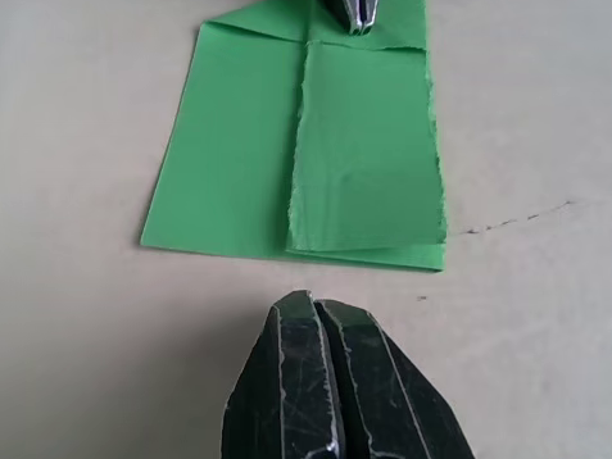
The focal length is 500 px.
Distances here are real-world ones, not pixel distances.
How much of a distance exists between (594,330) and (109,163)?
12.2 centimetres

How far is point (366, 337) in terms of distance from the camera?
74mm

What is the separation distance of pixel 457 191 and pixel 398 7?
69 mm

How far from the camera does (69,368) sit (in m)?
0.10

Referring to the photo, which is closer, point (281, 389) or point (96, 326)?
point (281, 389)

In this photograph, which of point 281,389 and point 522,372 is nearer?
point 281,389

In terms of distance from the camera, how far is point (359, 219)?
0.12m

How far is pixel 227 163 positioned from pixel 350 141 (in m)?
0.03

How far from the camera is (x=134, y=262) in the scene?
0.380 ft

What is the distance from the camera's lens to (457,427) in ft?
0.21

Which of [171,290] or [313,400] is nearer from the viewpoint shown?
[313,400]

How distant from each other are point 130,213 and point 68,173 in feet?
0.07

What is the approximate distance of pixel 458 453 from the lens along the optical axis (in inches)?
2.36

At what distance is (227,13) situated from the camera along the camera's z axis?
157mm

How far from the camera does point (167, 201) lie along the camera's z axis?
123 mm

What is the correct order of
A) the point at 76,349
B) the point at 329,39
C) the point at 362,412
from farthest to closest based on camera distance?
the point at 329,39, the point at 76,349, the point at 362,412

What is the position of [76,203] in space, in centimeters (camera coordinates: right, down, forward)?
(-5.8, -0.7, 12.4)

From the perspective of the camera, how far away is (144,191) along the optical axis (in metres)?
0.13

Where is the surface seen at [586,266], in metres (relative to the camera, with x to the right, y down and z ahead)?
(0.065, 0.009, 0.119)

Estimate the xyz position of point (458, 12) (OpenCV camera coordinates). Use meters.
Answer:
(0.048, -0.068, 0.162)

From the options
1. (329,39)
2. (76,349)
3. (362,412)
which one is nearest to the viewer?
(362,412)

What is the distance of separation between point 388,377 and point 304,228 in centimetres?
5.5

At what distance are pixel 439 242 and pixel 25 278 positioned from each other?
9.7 centimetres
